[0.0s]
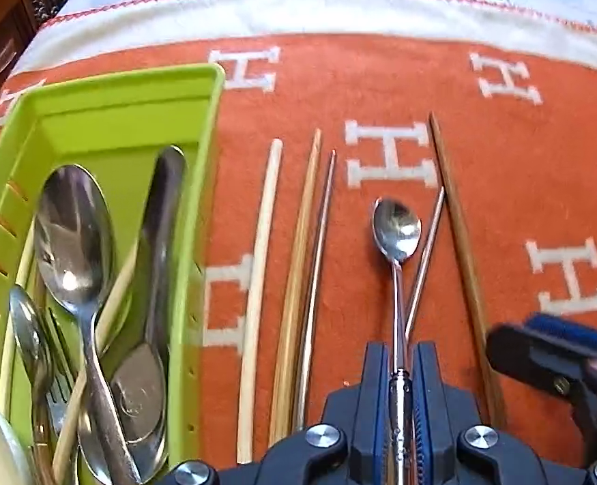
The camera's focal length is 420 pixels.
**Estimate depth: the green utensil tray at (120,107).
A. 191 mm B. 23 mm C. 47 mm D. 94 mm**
A. 191 mm

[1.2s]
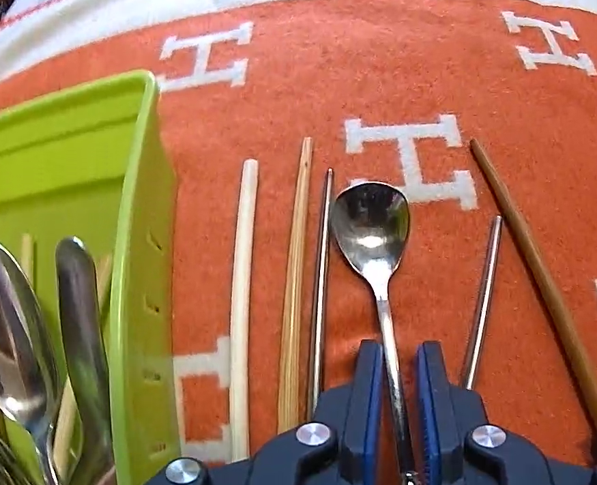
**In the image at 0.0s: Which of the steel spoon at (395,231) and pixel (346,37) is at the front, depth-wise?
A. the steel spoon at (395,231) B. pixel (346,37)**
A. the steel spoon at (395,231)

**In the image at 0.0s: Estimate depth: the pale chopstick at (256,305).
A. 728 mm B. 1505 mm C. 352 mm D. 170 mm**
D. 170 mm

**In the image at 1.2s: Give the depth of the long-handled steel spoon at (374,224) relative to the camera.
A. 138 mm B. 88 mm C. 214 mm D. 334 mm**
A. 138 mm

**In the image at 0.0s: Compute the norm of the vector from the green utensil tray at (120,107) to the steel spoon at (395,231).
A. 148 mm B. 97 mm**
A. 148 mm

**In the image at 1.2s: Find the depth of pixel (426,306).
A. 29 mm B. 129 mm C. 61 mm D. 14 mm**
B. 129 mm

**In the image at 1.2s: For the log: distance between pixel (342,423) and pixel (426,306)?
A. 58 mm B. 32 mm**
A. 58 mm

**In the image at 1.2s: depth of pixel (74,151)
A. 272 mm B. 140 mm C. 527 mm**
B. 140 mm

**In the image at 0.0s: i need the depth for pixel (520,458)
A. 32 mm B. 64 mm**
B. 64 mm

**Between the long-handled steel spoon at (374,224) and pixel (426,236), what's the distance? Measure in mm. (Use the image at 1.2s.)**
19 mm.

